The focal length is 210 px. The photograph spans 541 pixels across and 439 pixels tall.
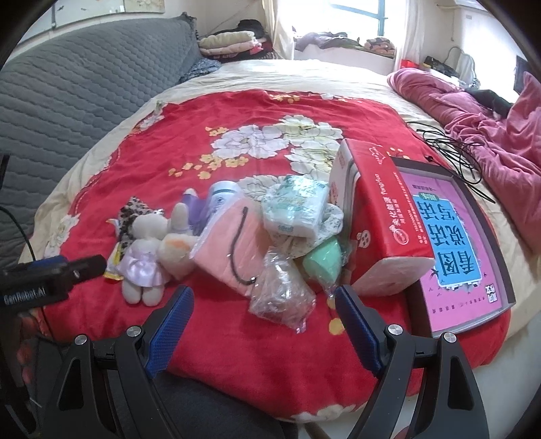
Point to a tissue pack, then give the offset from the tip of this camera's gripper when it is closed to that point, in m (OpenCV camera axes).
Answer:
(298, 206), offset (0.029, -0.060, 0.068)

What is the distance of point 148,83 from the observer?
76.7cm

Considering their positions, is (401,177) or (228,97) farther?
(228,97)

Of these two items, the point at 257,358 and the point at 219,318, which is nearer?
the point at 257,358

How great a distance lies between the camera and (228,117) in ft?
1.630

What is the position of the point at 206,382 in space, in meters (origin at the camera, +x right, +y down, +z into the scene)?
(-0.057, 0.143, 0.154)

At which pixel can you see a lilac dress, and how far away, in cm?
[145, 250], 19.4 cm

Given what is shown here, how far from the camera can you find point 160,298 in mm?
193

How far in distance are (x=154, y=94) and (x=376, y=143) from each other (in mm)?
1105

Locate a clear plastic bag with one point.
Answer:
[281, 294]

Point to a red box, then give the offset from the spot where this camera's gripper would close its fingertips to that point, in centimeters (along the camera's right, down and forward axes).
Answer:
(375, 216), offset (9.6, -5.0, 3.9)

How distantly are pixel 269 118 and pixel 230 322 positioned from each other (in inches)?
18.70

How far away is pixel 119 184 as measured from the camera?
1.136ft

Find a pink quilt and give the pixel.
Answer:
(500,142)

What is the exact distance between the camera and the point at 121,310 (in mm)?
179

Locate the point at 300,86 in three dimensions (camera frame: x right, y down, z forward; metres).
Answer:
(0.138, -0.585, 0.692)

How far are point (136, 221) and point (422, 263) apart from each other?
300 mm

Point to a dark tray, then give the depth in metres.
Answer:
[417, 313], 0.168 metres

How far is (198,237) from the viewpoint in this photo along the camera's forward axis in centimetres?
21.4

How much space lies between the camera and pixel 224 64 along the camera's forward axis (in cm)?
126.1

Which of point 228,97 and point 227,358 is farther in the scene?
point 228,97

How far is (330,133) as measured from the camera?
0.419m

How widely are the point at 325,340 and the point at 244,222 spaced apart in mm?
142
